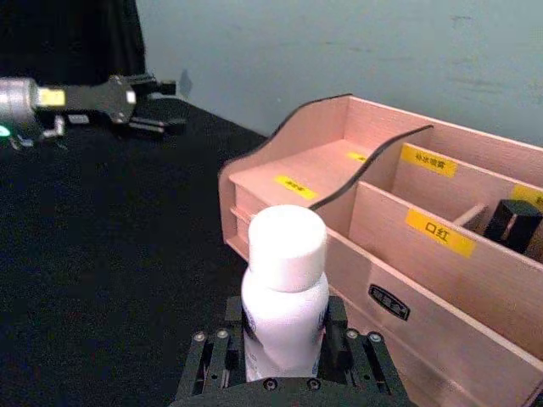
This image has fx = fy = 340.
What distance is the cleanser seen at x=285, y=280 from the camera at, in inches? 5.2 inches
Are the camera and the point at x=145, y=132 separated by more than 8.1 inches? yep
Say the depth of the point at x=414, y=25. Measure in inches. 15.2 inches
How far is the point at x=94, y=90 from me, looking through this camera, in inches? 14.6 inches
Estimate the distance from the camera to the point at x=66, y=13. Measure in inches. 31.1 inches
